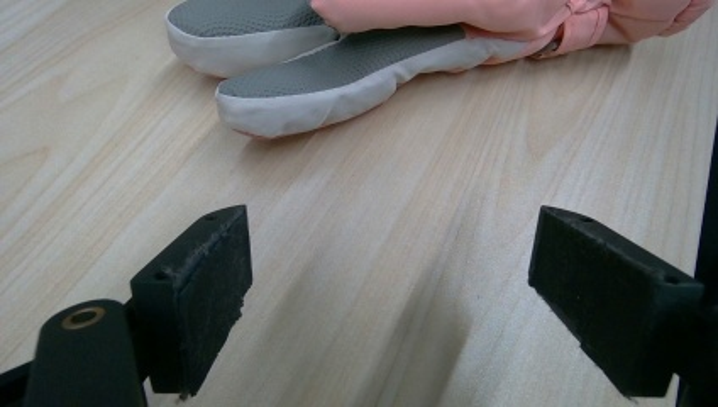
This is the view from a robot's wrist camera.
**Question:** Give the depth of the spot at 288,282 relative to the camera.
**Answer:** Approx. 12.6 centimeters

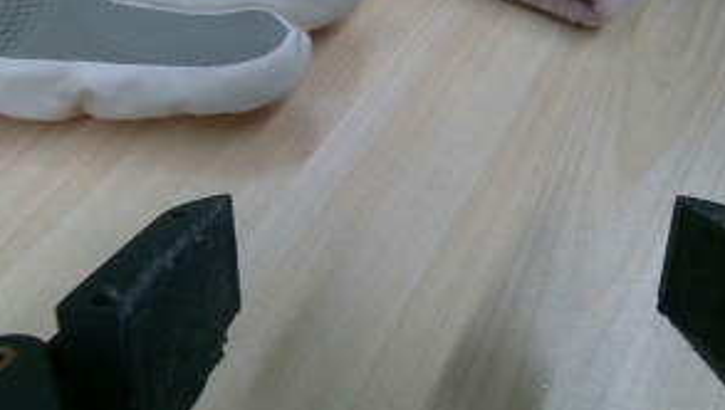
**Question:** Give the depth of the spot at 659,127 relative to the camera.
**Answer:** Approx. 15.6 centimeters

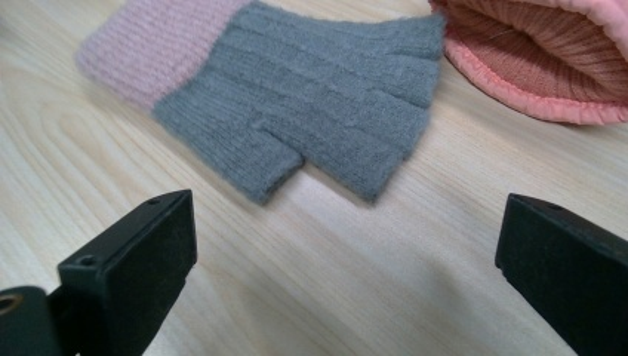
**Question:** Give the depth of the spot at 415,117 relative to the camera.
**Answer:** Approx. 13.9 centimeters

